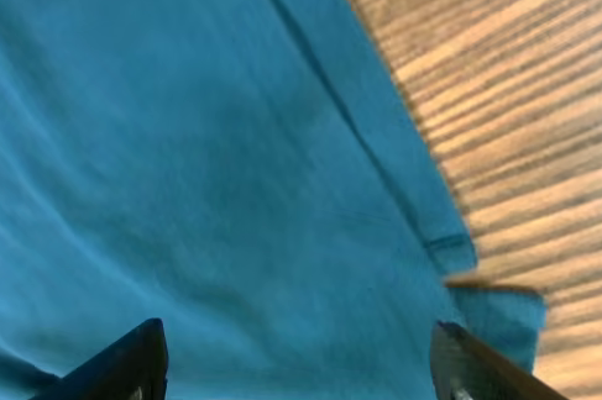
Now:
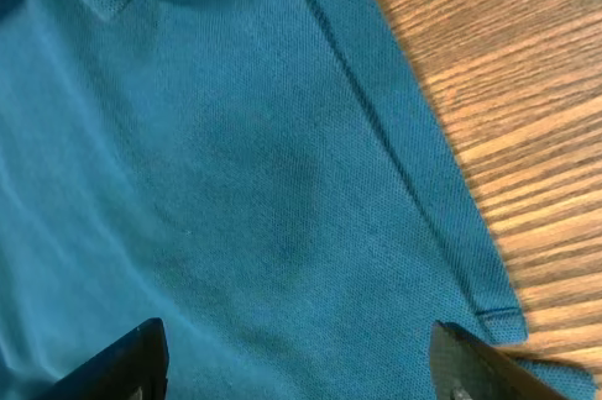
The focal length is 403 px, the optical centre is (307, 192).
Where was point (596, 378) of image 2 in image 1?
[549, 297]
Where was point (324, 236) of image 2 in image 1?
[263, 176]
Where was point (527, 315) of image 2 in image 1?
[477, 241]
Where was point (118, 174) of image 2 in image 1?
[41, 131]
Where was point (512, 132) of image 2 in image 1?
[449, 39]
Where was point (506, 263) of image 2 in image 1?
[453, 188]
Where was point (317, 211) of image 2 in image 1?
[252, 149]
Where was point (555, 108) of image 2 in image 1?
[493, 5]
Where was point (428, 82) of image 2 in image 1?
out of view
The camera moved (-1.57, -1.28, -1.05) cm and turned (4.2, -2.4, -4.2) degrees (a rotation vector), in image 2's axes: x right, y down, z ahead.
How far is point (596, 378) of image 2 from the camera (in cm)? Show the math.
In image 1: (549, 297)
Lens distortion: small
Corrected for the turn = (549, 297) rotated by (-4.2, 2.4, 4.2) degrees = (569, 352)
Shift in x = 569 - 596 = -27 px
Pixels from centre = 569 - 307 = 262 px
Depth = (focal length · move right - pixels from centre · move ahead) / shift = (403 · (-1.57) - 262 · (-1.05)) / (-27) = (-632.71 - (-275.1)) / (-27) = -357.61 / (-27) = 13.2 cm
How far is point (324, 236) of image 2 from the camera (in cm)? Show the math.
In image 1: (263, 176)
Lens distortion: small
Corrected for the turn = (263, 176) rotated by (-4.2, 2.4, 4.2) degrees = (280, 203)
Shift in x = 280 - 324 = -44 px
Pixels from centre = 280 - 307 = -27 px
Depth = (focal length · move right - pixels from centre · move ahead) / shift = (403 · (-1.57) - (-27) · (-1.05)) / (-44) = (-632.71 - 28.35) / (-44) = -661.06 / (-44) = 15.0 cm
